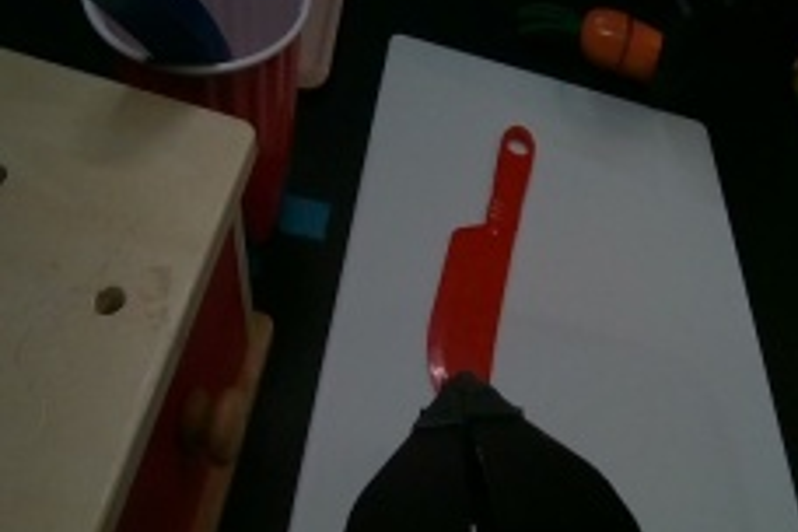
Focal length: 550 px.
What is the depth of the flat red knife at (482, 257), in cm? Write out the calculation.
Physical size ≈ 3.7 cm
Edges: (450, 251), (508, 263)
Size in the image = √((508 - 450)² + (263 - 251)²) = 59 px
Distance from the camera = focal length × physical size / size in the image = 550 × 3.7 / 59 = 34.5 cm
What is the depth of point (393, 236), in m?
0.349
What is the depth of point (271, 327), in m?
0.294
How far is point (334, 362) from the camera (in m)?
0.300
